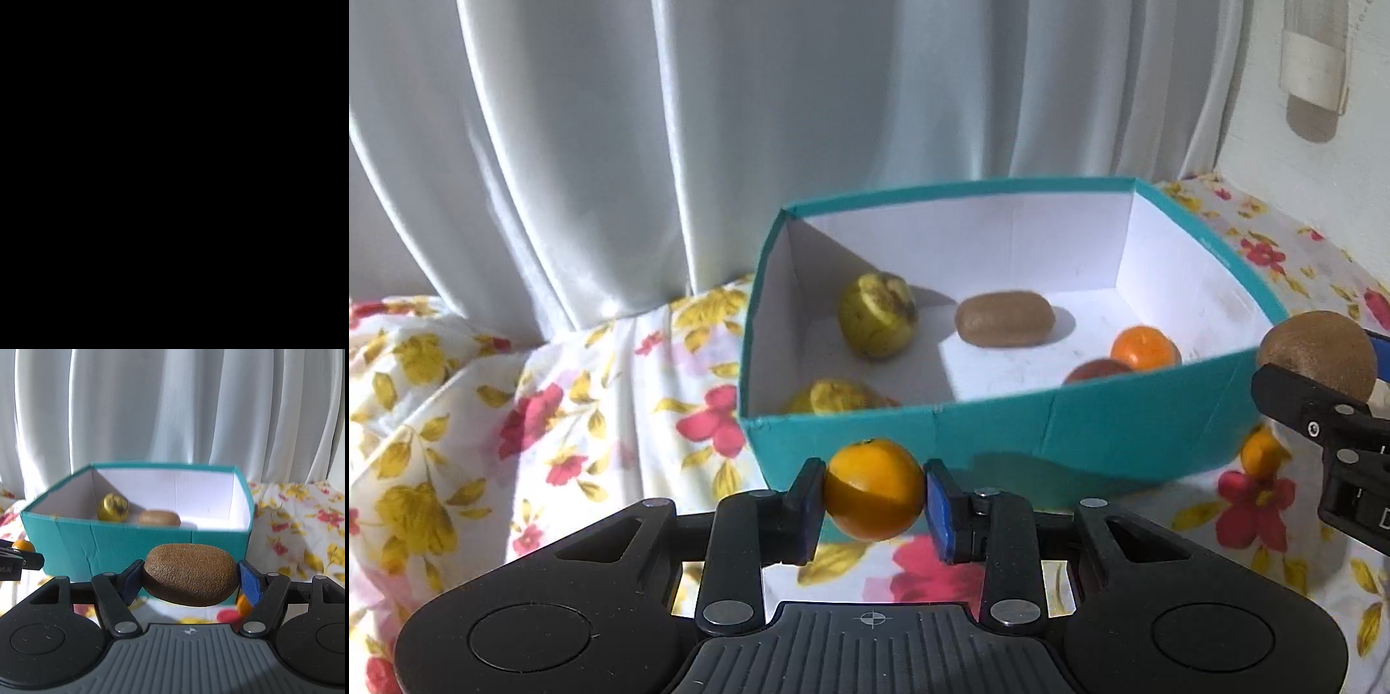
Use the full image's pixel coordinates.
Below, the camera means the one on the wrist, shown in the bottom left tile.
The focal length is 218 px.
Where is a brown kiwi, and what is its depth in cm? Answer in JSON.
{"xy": [191, 579], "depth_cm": 11.0}
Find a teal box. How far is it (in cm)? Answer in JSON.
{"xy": [117, 545], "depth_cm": 20.8}
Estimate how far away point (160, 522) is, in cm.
35.4
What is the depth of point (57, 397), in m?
0.38
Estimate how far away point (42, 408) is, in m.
0.38
